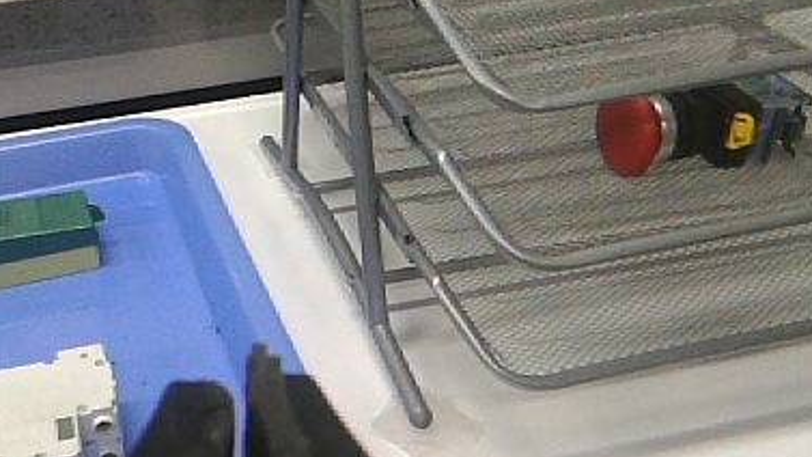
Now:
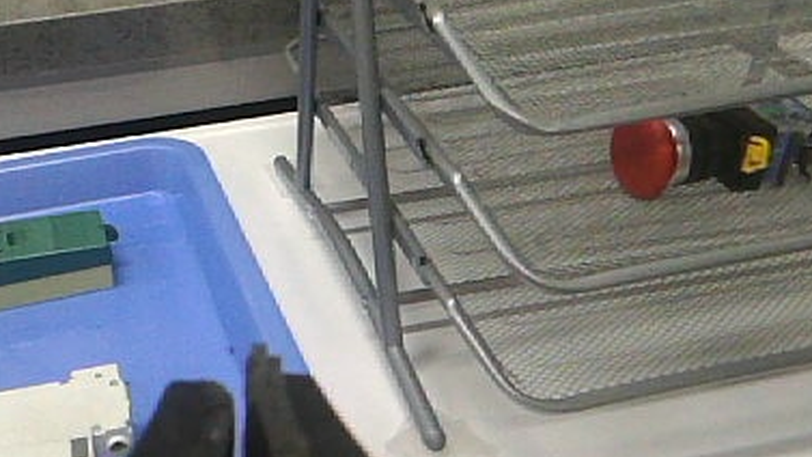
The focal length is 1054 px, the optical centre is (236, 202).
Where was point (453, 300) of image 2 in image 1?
[439, 279]
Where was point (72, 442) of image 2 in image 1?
[57, 422]
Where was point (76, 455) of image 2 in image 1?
[62, 435]
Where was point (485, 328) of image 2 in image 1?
[471, 306]
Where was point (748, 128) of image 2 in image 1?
[733, 104]
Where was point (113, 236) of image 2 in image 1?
[98, 216]
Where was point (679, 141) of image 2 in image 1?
[664, 117]
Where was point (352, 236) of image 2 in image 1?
[338, 215]
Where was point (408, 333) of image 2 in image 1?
[394, 311]
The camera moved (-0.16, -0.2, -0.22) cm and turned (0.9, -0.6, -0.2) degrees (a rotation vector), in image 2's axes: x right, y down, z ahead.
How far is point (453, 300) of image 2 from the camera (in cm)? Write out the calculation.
In image 1: (439, 279)
Lens distortion: small
With the camera's turn undone = (439, 279) rotated by (-0.9, 0.6, 0.2) degrees = (450, 297)
Shift in x = 450 - 453 = -3 px, too small to triangulate
Depth ~ 43.0 cm
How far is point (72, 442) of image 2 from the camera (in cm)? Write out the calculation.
In image 1: (57, 422)
Lens distortion: small
With the camera's turn undone = (57, 422) rotated by (-0.9, 0.6, 0.2) degrees = (67, 438)
Shift in x = 67 - 72 = -5 px, too small to triangulate
Depth ~ 42.4 cm
